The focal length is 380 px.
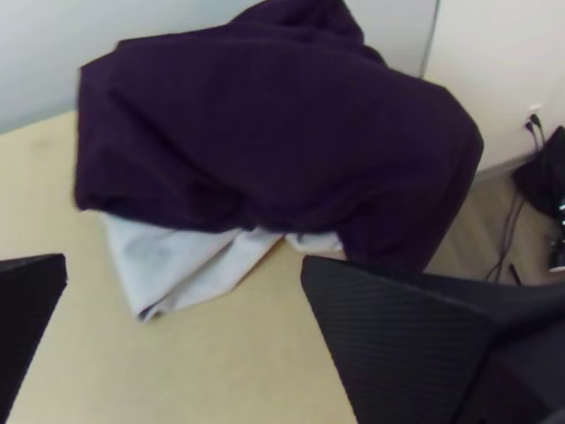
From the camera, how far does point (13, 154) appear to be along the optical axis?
345mm

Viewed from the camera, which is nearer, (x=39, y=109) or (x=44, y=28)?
(x=44, y=28)

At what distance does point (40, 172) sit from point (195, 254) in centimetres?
21.1

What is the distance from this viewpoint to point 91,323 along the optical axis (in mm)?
263

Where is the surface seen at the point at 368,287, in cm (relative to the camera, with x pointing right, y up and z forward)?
(2.0, -1.7, 8.2)

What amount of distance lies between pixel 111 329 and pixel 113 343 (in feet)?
0.04

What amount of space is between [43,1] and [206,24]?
0.23 metres

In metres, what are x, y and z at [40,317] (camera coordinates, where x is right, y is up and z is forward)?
(-0.059, -0.029, 0.079)

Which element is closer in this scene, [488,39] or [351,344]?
[351,344]

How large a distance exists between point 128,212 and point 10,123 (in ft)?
1.36

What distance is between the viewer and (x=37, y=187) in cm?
32.4

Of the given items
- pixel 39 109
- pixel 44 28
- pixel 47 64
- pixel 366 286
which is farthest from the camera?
pixel 39 109

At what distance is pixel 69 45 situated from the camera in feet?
1.37

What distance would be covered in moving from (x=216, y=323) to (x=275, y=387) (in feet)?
0.21

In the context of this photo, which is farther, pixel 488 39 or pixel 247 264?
pixel 488 39

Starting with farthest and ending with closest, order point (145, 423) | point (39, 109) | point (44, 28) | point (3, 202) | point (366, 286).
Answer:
1. point (39, 109)
2. point (44, 28)
3. point (3, 202)
4. point (145, 423)
5. point (366, 286)

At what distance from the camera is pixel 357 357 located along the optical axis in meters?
0.09

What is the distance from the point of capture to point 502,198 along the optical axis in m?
1.30

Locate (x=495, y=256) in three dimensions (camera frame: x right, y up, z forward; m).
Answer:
(0.774, -0.174, 1.200)

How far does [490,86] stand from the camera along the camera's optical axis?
2.552 feet

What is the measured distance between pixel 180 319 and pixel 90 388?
0.293ft

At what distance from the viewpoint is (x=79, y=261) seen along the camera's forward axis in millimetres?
288

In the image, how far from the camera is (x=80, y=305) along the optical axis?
269mm
